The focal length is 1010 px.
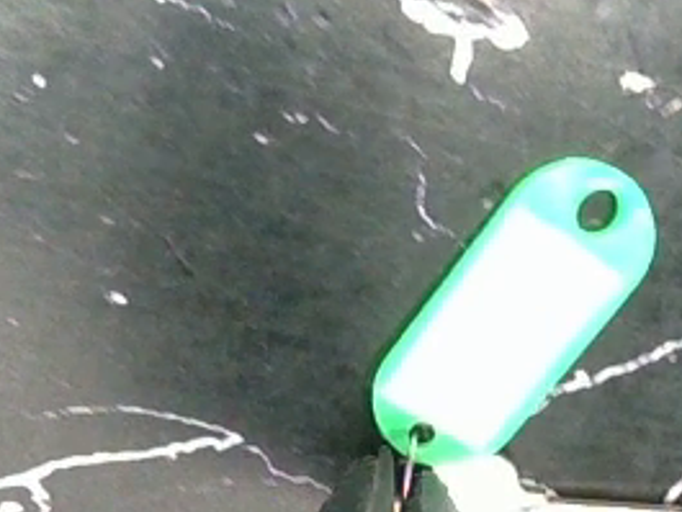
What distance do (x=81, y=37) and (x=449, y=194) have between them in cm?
4.8

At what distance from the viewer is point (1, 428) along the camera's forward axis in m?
0.14

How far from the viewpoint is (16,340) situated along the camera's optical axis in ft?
0.43

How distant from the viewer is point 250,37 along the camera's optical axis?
12.0 cm

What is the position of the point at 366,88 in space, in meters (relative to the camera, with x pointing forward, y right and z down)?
(0.124, 0.003, -0.020)

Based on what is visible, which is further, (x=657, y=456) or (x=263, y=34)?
(x=657, y=456)

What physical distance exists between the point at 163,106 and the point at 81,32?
0.01 metres

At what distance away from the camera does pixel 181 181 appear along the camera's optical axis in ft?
0.41

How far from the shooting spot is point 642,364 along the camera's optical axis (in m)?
0.14

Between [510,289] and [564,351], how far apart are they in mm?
12

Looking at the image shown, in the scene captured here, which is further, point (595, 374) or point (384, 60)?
point (595, 374)

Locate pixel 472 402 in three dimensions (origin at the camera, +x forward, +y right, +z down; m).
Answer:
(0.139, 0.018, 0.021)

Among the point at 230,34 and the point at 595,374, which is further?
the point at 595,374

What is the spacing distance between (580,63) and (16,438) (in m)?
0.09

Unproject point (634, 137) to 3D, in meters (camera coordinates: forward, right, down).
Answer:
(0.130, 0.038, -0.015)

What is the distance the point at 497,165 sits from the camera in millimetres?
130

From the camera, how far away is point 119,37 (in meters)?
0.12

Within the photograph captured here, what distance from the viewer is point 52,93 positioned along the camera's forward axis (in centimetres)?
12.0

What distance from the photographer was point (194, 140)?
0.12m

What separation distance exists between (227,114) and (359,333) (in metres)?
0.03

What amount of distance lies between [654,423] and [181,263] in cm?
7.4
